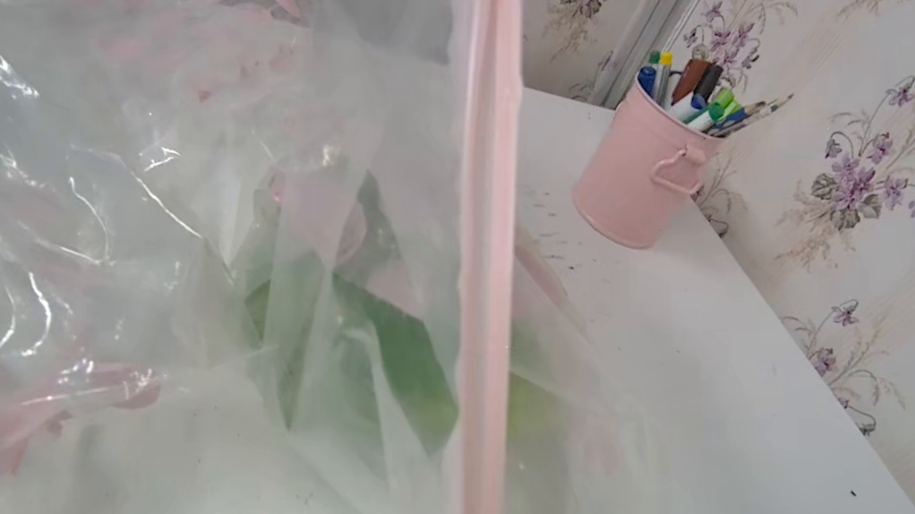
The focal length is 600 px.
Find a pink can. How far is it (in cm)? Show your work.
Position in the image: (642, 174)
Opposite edges: (601, 233), (677, 120)
Span in the image = sqrt((677 - 601)^2 + (233 - 120)^2) = 136 px
Real span ≈ 11.1 cm
Distance = focal length * real span / span in the image = 600 * 11.1 / 136 = 49.0 cm
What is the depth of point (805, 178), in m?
0.60
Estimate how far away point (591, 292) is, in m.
0.48
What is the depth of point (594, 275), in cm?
49.9
